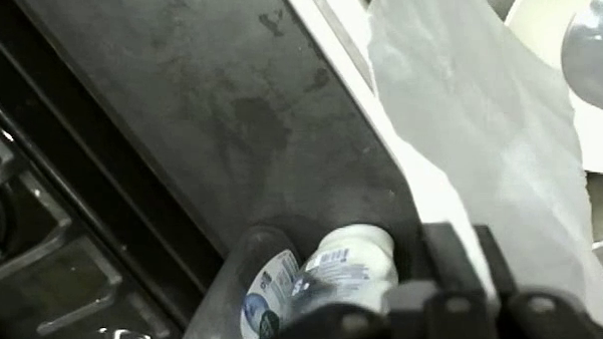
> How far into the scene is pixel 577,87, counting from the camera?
29.2 centimetres from the camera.
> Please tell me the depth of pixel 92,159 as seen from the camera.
The depth is 56.1 centimetres.
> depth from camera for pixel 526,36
Roughly 52.9 centimetres.
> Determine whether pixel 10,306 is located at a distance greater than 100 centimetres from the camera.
No
